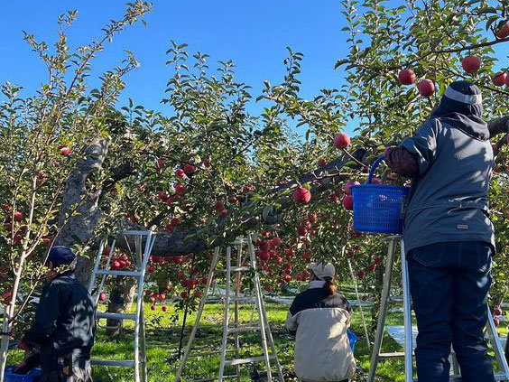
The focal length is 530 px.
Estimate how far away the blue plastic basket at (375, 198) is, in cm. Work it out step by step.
Opposite edges: (381, 155), (382, 234)
Actual span ≈ 36.6 cm
Apparent span = √((382 − 381)² + (234 − 155)²) = 79 px
Distance = focal length × actual span / apparent span = 530 × 36.6 / 79 = 245.5 cm
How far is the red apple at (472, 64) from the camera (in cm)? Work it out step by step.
Opposite edges: (461, 63), (481, 63)
Actual span ≈ 12.0 cm
Apparent span = 481 − 461 = 20 px
Distance = focal length × actual span / apparent span = 530 × 12.0 / 20 = 318.0 cm
